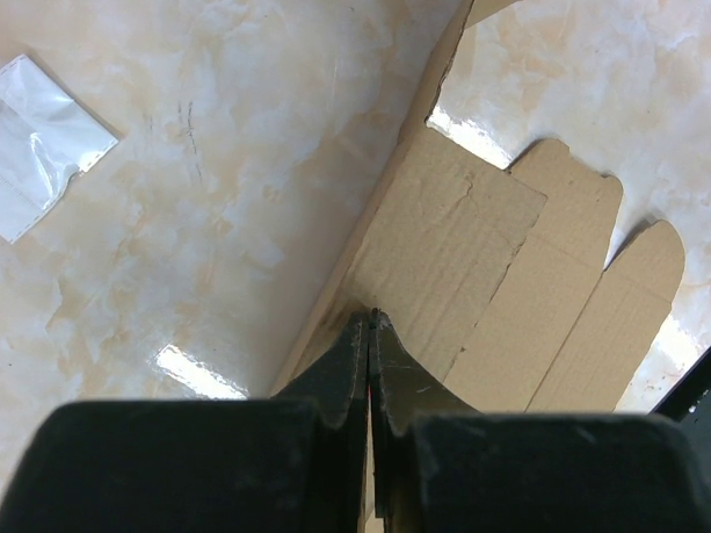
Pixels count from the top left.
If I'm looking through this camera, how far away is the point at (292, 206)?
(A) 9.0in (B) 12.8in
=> (A) 9.0in
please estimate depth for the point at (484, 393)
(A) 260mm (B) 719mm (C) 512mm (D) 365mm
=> (A) 260mm
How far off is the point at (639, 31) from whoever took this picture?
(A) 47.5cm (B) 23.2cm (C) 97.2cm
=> (B) 23.2cm
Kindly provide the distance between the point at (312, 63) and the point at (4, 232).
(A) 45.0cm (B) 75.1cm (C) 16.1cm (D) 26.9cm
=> (C) 16.1cm
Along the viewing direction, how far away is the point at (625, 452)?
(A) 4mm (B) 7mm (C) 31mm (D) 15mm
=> (C) 31mm
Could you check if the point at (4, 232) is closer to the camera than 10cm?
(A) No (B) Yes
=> (A) No
